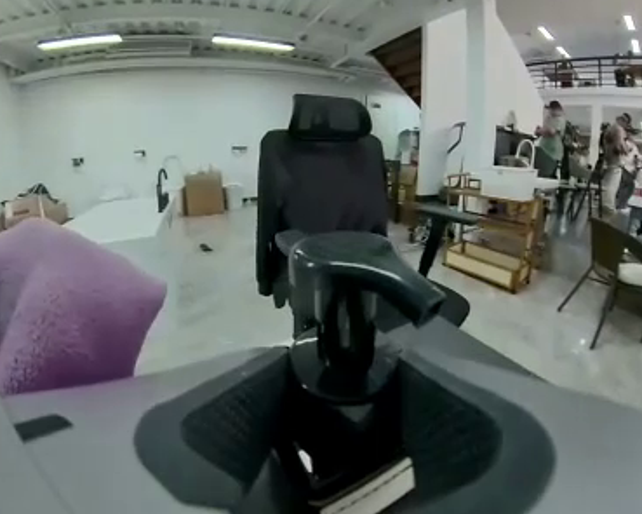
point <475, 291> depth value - 1.7 meters
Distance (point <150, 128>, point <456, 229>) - 5.0 meters
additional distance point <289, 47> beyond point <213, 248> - 0.4 meters
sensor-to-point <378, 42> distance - 3.1 meters
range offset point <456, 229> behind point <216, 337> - 1.0 meters
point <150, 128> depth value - 3.9 meters
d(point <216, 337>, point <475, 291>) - 1.7 meters
